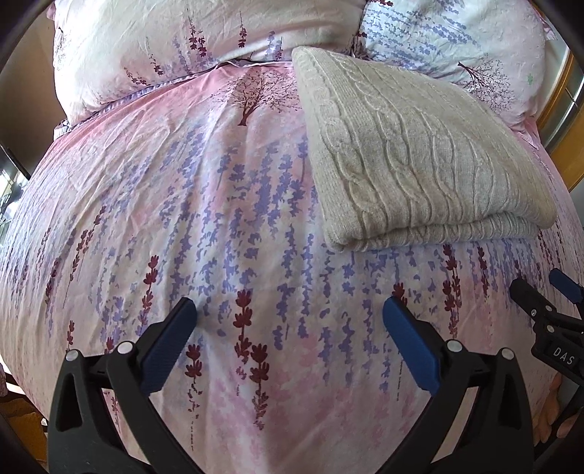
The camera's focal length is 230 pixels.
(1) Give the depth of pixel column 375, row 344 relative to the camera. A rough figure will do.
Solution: roughly 10 centimetres
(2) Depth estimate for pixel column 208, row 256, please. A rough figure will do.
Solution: roughly 12 centimetres
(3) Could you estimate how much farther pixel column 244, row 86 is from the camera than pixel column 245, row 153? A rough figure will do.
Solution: roughly 5 centimetres
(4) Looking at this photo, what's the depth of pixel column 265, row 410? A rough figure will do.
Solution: roughly 8 centimetres
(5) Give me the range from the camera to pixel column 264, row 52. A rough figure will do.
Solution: roughly 21 centimetres
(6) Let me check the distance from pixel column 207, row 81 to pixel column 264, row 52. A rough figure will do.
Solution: roughly 8 centimetres
